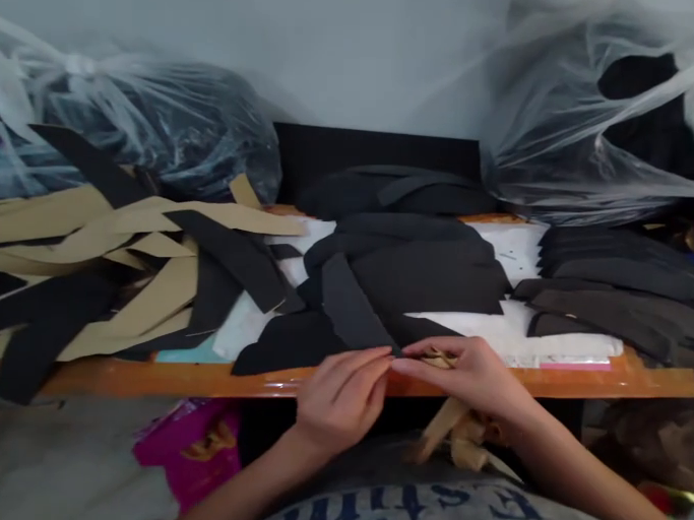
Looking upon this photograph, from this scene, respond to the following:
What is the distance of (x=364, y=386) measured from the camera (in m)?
0.238

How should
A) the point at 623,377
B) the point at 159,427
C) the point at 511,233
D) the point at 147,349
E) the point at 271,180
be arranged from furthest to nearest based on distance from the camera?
the point at 159,427 > the point at 271,180 > the point at 511,233 > the point at 147,349 > the point at 623,377

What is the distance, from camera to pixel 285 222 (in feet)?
1.642

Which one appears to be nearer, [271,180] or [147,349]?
[147,349]

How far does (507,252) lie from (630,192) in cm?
17.9

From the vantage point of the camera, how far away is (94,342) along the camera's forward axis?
0.419 meters

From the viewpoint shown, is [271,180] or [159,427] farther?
[159,427]

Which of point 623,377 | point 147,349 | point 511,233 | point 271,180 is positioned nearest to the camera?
point 623,377

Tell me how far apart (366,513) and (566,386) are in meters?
0.278

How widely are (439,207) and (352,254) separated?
171 mm

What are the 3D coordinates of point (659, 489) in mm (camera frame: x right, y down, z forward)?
(698, 697, 494)

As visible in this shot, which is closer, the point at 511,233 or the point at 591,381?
the point at 591,381

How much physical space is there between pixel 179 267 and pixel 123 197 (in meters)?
0.135

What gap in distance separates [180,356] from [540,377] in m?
0.422

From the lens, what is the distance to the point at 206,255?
0.465m

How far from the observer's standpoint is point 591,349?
336 millimetres

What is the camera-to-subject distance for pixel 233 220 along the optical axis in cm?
47.7

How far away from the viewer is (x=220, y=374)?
0.392 meters

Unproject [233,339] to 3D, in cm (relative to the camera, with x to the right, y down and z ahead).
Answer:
(-12.9, 12.7, 41.3)

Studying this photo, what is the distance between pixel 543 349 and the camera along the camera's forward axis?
344mm

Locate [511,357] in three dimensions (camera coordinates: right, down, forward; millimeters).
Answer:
(200, 159, 345)

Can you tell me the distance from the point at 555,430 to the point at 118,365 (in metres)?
0.459

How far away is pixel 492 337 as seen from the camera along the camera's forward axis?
0.364 meters
